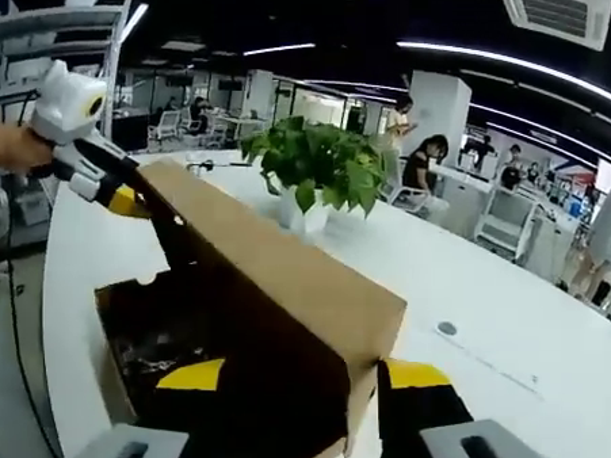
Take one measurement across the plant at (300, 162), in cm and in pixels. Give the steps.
Real span ≈ 35.8 cm
Endpoints: (241, 141), (376, 190)
Apparent span = √((376 - 241)² + (190 - 141)²) = 144 px
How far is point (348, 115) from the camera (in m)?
5.660
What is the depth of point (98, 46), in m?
2.017
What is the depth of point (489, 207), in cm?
207.9
